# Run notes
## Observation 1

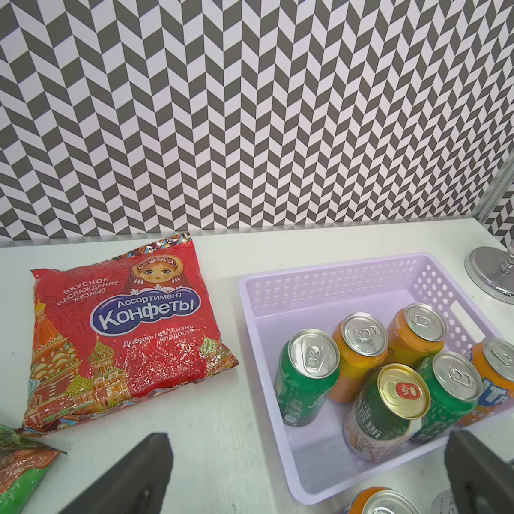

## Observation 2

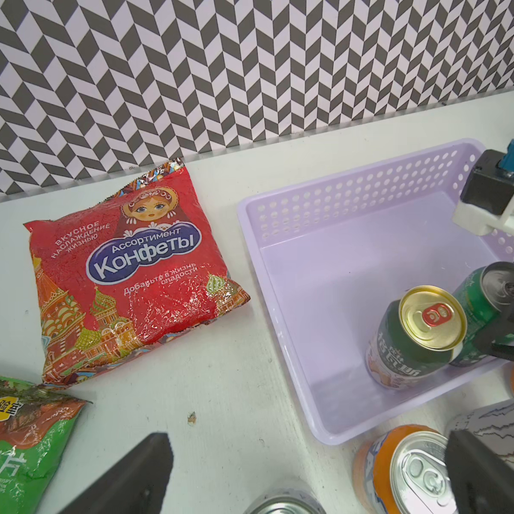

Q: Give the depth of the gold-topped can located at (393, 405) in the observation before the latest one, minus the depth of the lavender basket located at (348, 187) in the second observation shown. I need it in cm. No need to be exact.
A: -10 cm
